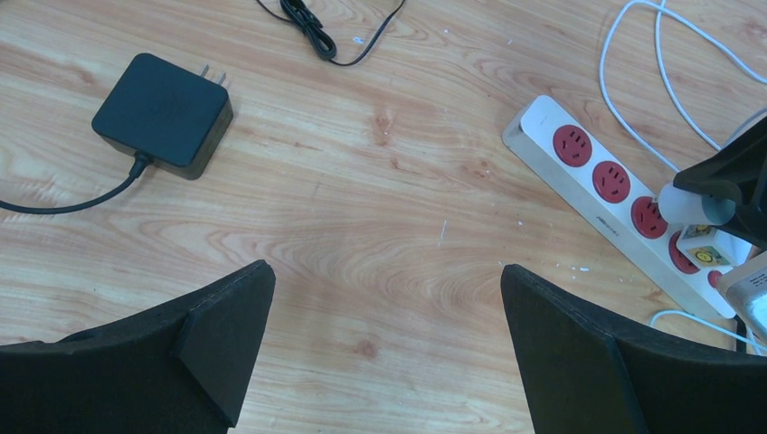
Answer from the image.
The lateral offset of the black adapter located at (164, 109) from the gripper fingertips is 14.4 cm left.
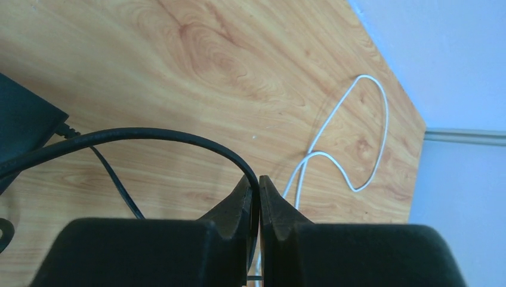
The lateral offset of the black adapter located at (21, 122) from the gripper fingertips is 9.2 cm left.
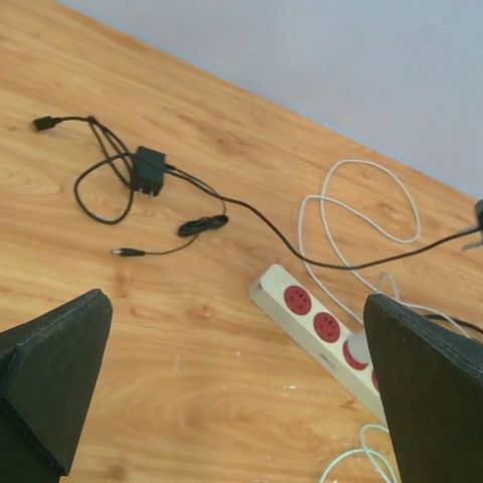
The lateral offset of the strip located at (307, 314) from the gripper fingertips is 7.2 cm right.
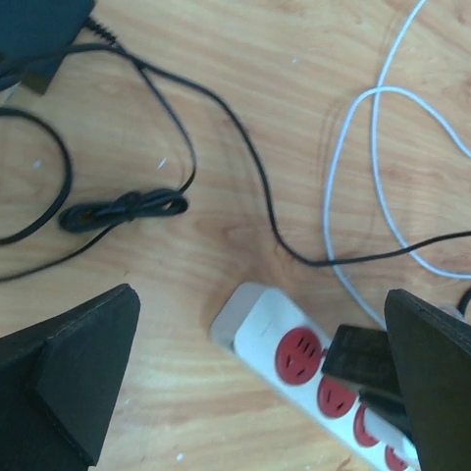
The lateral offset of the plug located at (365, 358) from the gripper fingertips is 5.1 cm right.
